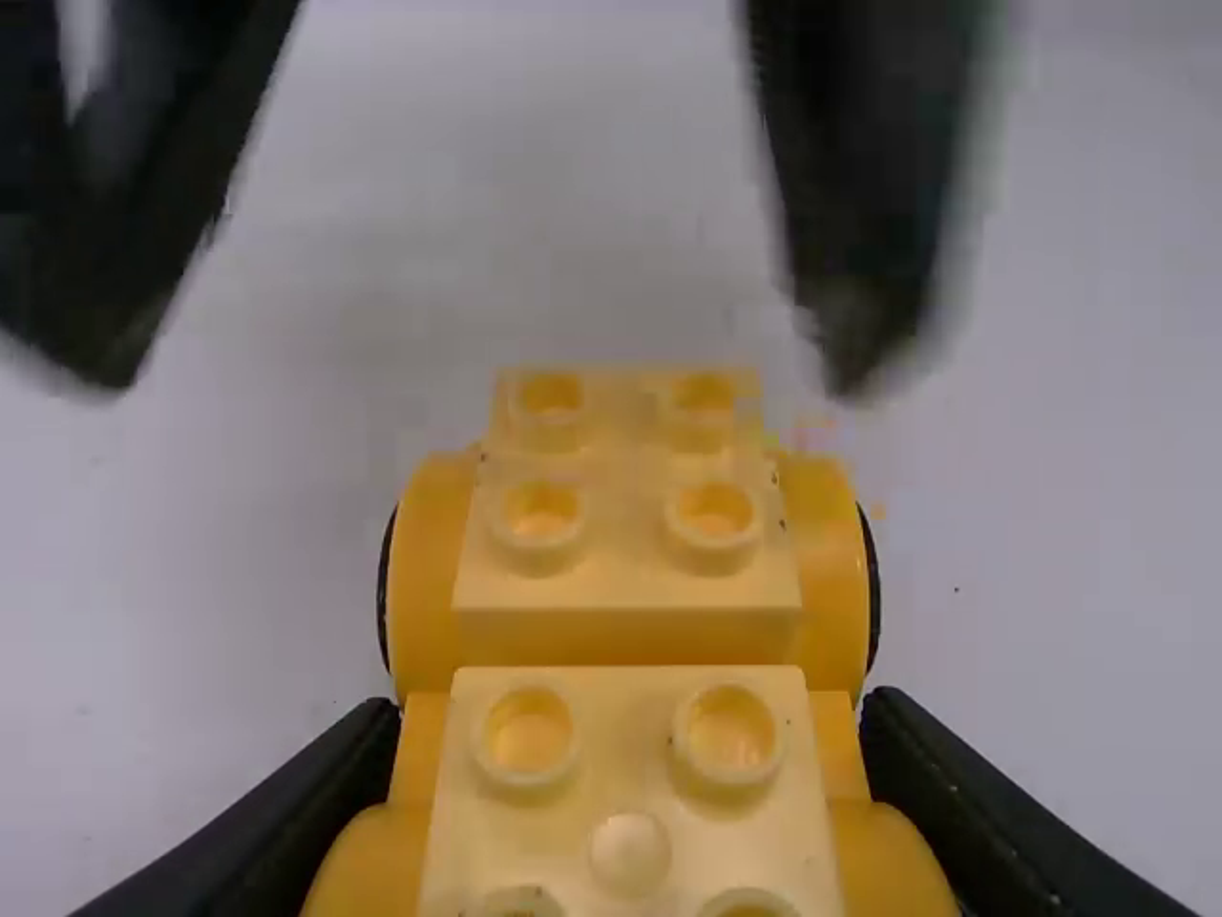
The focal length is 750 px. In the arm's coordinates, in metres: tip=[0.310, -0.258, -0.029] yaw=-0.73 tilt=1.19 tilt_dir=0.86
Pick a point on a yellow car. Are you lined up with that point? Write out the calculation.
Yellow car: at (631, 602)
Where the gripper would land if lowered vertically: (631, 736)
Error right in the picture ≈ 0.002 m
Error up in the picture ≈ 0.001 m
Picture right, in the arm's axes = (cos(yaw), sin(yaw)) = (cos(-0.73), sin(-0.73)) = (0.745, -0.667)
Picture up, in the arm's axes = (-sin(yaw), cos(yaw)) = (0.667, 0.745)
Move = error right × picture right + error up × picture up = 0.002 × (0.745, -0.667) + 0.001 × (0.667, 0.745) = (0.002, -0.001) m
New position = tip + move = (0.310, -0.258) + (0.002, -0.001) = (0.312, -0.259) m
Distance to move = √(0.002² + (-0.001)²) = 0.002 m
Lined up (within 0.02 m)? 0.002 < 0.02, so yes
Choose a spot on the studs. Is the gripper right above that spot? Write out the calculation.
Studs: at (716, 516)
Where the gripper would land if lowered vertically: (631, 736)
Error right in the picture ≈ 0.011 m
Error up in the picture ≈ 0.011 m
Picture right, in the arm's axes = (cos(yaw), sin(yaw)) = (cos(-0.73), sin(-0.73)) = (0.745, -0.667)
Picture up, in the arm's axes = (-sin(yaw), cos(yaw)) = (0.667, 0.745)
Move = error right × picture right + error up × picture up = 0.011 × (0.745, -0.667) + 0.011 × (0.667, 0.745) = (0.016, 0.001) m
New position = tip + move = (0.310, -0.258) + (0.016, 0.001) = (0.326, -0.257) m
Distance to move = √(0.016² + 0.001²) = 0.016 m
Lined up (within 0.02 m)? 0.016 < 0.02, so yes
